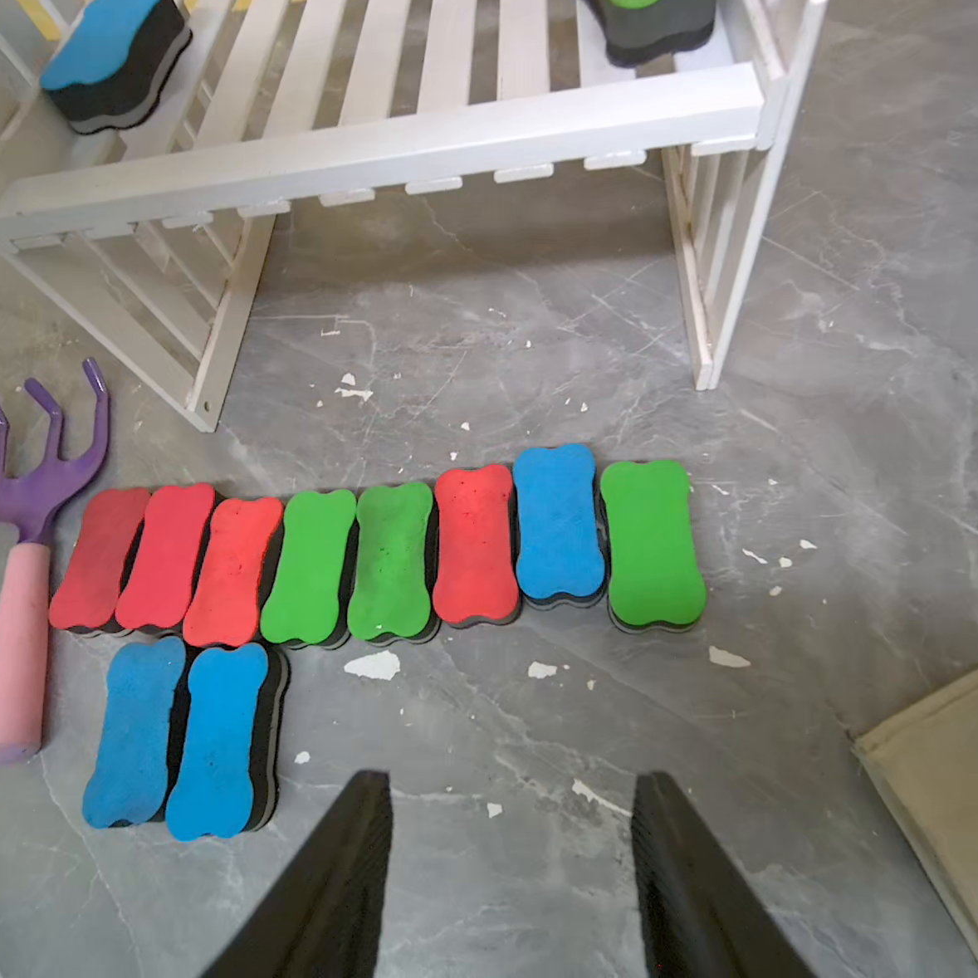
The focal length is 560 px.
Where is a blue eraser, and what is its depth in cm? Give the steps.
Pixel: (559, 557)
Edge pixels: (557, 447), (562, 600)
Size in pixels = √((562 − 557)² + (600 − 447)²) = 153 px
True size ≈ 6.8 cm
Depth = focal length × true size / size in pixels = 560 × 6.8 / 153 = 24.9 cm
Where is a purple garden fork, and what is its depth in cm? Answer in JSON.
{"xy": [27, 498], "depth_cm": 31.7}
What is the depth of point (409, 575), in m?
0.252
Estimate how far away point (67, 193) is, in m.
0.200
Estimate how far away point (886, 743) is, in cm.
21.2
